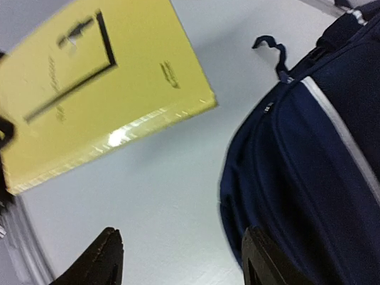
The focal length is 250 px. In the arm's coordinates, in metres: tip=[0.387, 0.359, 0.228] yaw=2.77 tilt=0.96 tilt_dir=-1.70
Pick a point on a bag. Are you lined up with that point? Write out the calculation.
Bag: at (346, 157)
Spot straight below the gripper: (236, 229)
Gap right in the image ~ 0.098 m
Gap up in the image ~ 0.045 m
Image right, in the arm's axes = (cos(yaw), sin(yaw)) = (cos(2.77), sin(2.77)) = (-0.932, 0.363)
Image up, in the arm's axes = (-sin(yaw), cos(yaw)) = (-0.363, -0.932)
Move = gap right * image right + gap up * image up = 0.098 * (-0.932, 0.363) + 0.045 * (-0.363, -0.932) = (-0.108, -0.006) m
Goal = tip + move = (0.387, 0.359) + (-0.108, -0.006) = (0.279, 0.353) m
Length of the move = sqrt((-0.108)**2 + (-0.006)**2) = 0.108 m
Lined up (within 0.02 m)? 0.108 >= 0.02, so no
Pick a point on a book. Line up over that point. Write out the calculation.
Book: at (97, 93)
Spot straight below the gripper: (236, 229)
Gap right in the image ~ -0.079 m
Gap up in the image ~ 0.097 m
Image right, in the arm's axes = (cos(yaw), sin(yaw)) = (cos(2.77), sin(2.77)) = (-0.932, 0.363)
Image up, in the arm's axes = (-sin(yaw), cos(yaw)) = (-0.363, -0.932)
Move = gap right * image right + gap up * image up = -0.079 * (-0.932, 0.363) + 0.097 * (-0.363, -0.932) = (0.038, -0.119) m
Goal = tip + move = (0.387, 0.359) + (0.038, -0.119) = (0.425, 0.240) m
Length of the move = sqrt(0.038**2 + (-0.119)**2) = 0.125 m
Lined up before moving (within 0.02 m)? 0.125 >= 0.02, so no
